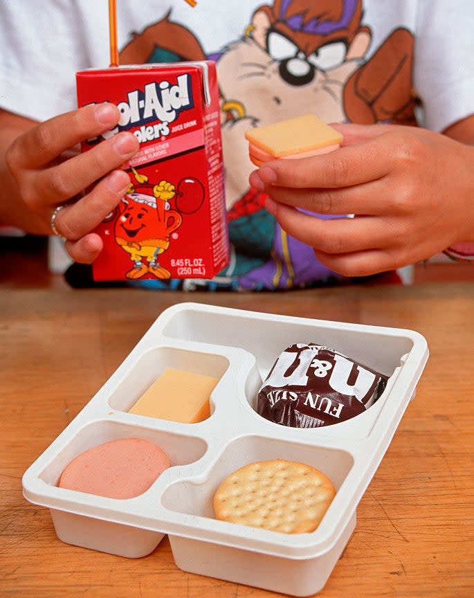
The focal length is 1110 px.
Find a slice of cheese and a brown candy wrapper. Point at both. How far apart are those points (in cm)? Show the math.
Slice of cheese: pixel (293, 136), depth ≈ 54.3 cm
Brown candy wrapper: pixel (317, 387), depth ≈ 50.1 cm
Difference across the image ≈ 12.0 cm
Depth difference = 54.3 − 50.1 = 4.2 cm
Total distance = √(difference across the image² + depth difference²) = √(12.0² + 4.2²) = 12.7 cm
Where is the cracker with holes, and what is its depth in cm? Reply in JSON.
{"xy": [275, 496], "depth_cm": 45.9}
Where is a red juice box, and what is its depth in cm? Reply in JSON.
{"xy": [163, 172], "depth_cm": 54.2}
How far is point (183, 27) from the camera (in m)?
0.685
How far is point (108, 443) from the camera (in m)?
0.490
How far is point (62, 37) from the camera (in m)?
0.696
